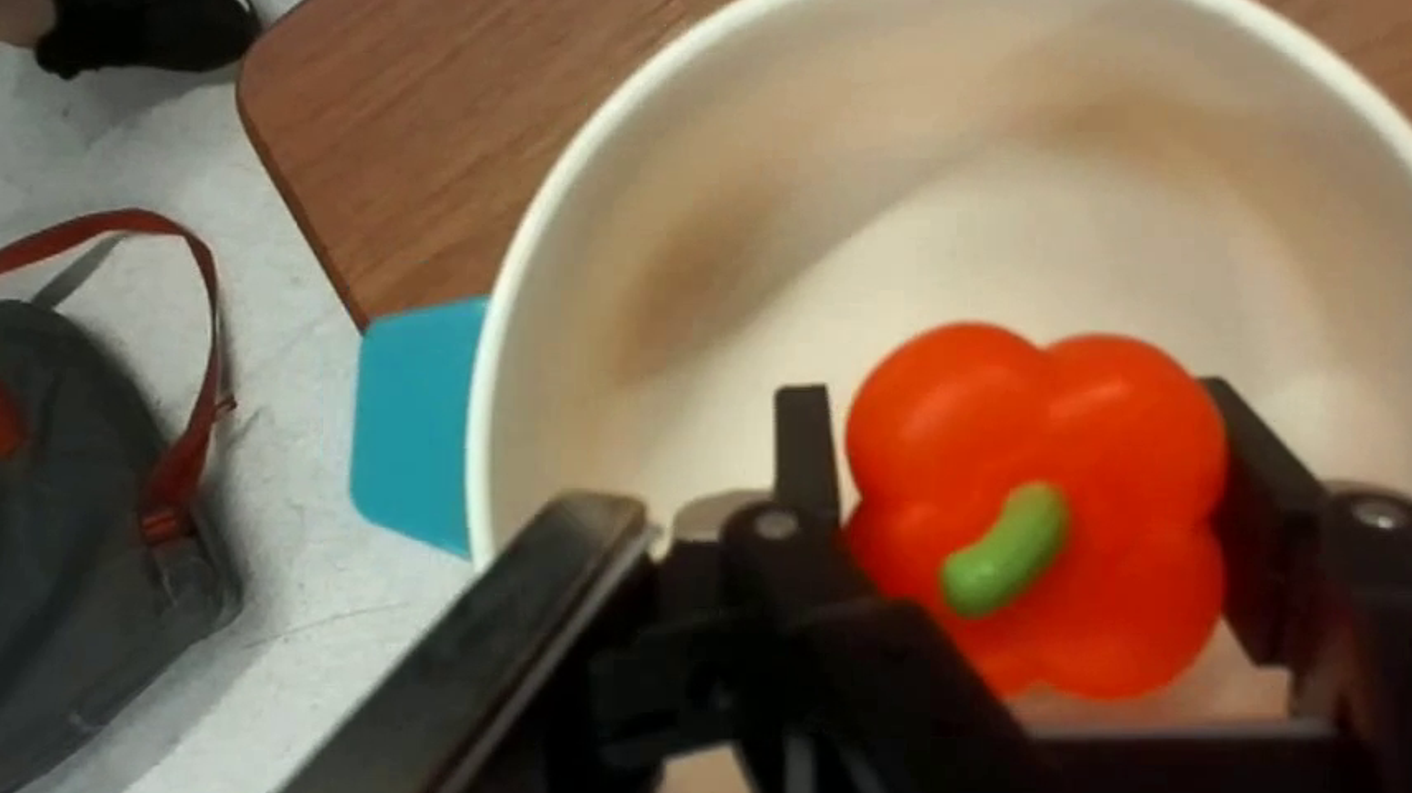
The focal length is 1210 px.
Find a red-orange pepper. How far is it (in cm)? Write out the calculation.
Location: (992, 417)
Edges: (1029, 684), (1038, 348)
Size in the image = √((1038 − 1029)² + (684 − 348)²) = 336 px
Physical size ≈ 3.9 cm
Distance from the camera = focal length × physical size / size in the image = 1210 × 3.9 / 336 = 14.0 cm
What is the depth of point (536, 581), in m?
0.11
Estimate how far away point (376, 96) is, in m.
0.23
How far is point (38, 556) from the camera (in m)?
0.91
